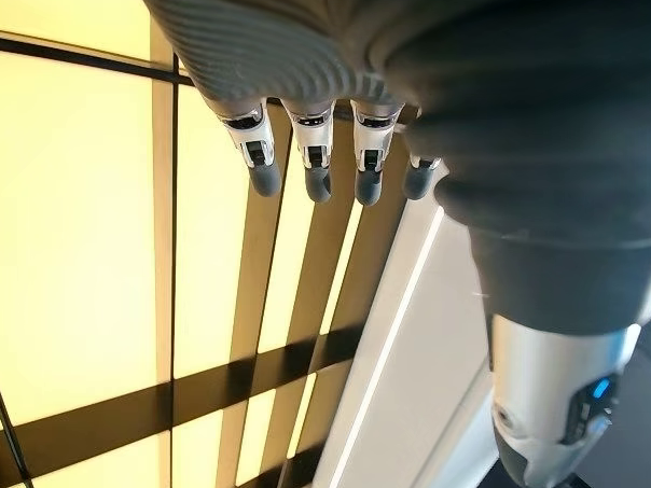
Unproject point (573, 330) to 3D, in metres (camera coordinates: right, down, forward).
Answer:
(0.049, 0.017, 0.065)

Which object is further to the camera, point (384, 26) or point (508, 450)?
point (508, 450)

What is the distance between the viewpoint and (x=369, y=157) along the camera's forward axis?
170 millimetres

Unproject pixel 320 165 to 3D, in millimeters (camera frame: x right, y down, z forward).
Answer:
(-2, -40, 178)

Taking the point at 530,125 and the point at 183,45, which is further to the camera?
the point at 183,45

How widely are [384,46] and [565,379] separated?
77mm

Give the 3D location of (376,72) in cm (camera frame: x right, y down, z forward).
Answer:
(1.0, -3.4, 7.1)

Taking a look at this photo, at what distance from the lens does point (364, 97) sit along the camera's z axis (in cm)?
9.7

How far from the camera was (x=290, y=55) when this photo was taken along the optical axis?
0.271ft

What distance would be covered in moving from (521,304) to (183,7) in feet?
0.30

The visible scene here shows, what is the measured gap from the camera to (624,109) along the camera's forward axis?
4.7cm

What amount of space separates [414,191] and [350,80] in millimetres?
96

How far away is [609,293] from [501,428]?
4.7 cm

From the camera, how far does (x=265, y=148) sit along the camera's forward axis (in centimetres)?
15.3

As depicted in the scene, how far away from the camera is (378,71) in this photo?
0.229ft

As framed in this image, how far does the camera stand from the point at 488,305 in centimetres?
7.6

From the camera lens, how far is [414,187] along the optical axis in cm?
17.3

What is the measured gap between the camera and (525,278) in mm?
66

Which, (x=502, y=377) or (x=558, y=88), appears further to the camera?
(x=502, y=377)

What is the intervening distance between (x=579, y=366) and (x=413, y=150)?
0.187 ft
